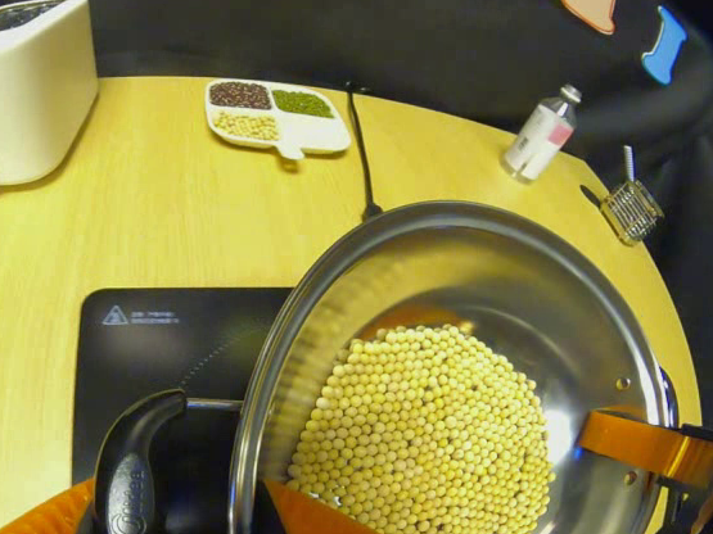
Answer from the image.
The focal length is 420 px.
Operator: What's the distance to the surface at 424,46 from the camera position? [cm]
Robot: about 52.1cm
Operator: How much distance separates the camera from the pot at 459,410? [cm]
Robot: about 22.0cm
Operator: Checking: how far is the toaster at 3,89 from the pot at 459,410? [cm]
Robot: about 37.1cm
